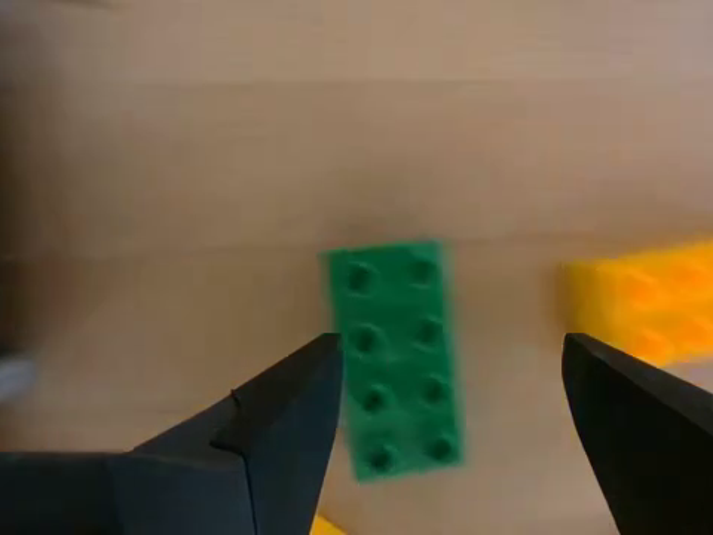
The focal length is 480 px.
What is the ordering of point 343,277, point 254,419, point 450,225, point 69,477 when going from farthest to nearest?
point 450,225
point 343,277
point 254,419
point 69,477

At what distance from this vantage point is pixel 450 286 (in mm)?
156

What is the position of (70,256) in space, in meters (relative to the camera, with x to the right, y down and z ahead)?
(-0.083, -0.003, 0.147)

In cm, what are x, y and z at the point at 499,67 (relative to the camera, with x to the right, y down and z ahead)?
(4.5, -6.2, 14.7)

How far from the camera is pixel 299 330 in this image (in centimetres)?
15.5

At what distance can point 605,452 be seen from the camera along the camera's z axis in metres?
0.07

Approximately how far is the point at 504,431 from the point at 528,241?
2.67 inches

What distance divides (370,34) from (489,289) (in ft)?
0.29

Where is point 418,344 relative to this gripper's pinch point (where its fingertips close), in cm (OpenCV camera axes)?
(-0.3, 0.1, 2.6)

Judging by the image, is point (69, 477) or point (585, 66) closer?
point (69, 477)

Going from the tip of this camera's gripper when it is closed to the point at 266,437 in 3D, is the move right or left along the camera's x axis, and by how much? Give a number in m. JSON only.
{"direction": "left", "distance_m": 0.032}

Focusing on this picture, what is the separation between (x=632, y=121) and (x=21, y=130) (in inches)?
7.28

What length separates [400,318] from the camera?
13.4 centimetres

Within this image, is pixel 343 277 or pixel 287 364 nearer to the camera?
pixel 287 364

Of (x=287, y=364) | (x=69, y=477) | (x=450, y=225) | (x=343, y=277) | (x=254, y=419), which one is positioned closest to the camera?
(x=69, y=477)

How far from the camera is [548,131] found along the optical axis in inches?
5.94

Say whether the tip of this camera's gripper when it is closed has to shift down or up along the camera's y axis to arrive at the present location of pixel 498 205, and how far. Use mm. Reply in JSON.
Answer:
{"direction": "up", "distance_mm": 40}

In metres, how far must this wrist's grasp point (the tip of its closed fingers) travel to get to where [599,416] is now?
0.04

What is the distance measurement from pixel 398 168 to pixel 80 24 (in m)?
0.10

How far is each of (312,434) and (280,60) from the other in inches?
4.27

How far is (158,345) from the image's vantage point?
0.500 ft

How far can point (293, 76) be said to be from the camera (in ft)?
0.47

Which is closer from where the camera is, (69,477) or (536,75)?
(69,477)

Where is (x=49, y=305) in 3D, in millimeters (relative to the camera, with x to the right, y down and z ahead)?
(-90, 11, 149)

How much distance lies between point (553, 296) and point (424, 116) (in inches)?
2.92

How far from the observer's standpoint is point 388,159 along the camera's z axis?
5.86 inches

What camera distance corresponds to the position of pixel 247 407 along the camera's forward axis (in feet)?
0.23
